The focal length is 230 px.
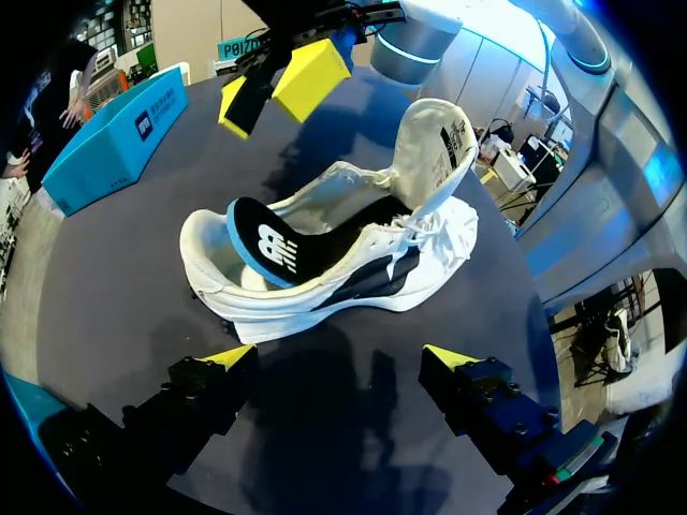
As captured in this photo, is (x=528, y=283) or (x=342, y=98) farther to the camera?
(x=342, y=98)

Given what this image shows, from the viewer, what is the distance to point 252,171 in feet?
0.967

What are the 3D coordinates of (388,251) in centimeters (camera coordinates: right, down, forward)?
(3.0, -0.7, 14.5)

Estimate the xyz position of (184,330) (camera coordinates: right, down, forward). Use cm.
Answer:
(-16.1, 7.0, 18.4)

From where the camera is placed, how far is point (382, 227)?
0.415ft

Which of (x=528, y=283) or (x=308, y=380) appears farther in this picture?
(x=528, y=283)

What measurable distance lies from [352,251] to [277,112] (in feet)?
1.436

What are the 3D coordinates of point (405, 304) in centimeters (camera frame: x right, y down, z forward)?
(6.1, 4.0, 20.8)

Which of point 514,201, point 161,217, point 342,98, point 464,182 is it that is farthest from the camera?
point 514,201

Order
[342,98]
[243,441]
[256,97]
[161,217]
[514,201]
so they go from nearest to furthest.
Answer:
[256,97] → [243,441] → [161,217] → [342,98] → [514,201]

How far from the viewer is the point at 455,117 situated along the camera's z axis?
0.095 metres

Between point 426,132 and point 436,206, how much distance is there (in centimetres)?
5.1

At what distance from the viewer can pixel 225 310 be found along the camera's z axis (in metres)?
0.136

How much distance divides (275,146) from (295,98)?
0.290 m

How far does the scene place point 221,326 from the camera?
0.193 meters

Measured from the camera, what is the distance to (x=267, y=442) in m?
0.147

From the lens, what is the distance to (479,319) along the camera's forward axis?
22.5 cm

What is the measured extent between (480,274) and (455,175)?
0.216 metres

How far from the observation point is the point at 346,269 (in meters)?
0.130

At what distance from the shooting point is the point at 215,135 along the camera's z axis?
340 millimetres

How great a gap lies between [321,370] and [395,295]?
0.095 metres

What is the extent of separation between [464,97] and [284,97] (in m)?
2.588

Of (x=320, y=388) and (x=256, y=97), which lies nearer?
(x=256, y=97)
